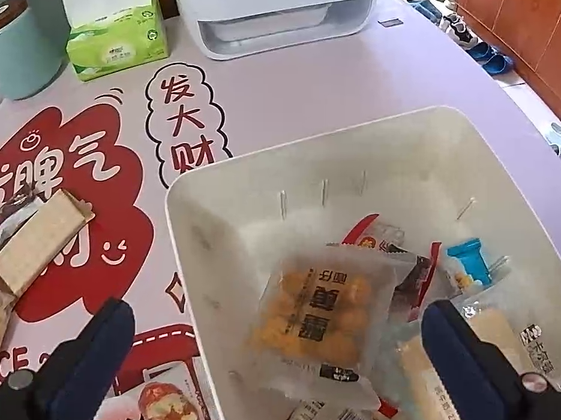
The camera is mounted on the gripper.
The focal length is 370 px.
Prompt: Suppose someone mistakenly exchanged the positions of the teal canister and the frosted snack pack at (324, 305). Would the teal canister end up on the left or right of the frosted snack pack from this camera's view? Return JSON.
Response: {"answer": "right"}

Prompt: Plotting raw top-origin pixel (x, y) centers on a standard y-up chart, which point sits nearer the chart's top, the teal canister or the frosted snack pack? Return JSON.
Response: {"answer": "the frosted snack pack"}

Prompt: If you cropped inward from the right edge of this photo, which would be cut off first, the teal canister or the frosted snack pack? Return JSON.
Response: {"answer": "the frosted snack pack"}

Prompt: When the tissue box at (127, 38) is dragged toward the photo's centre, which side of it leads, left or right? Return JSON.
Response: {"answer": "right"}

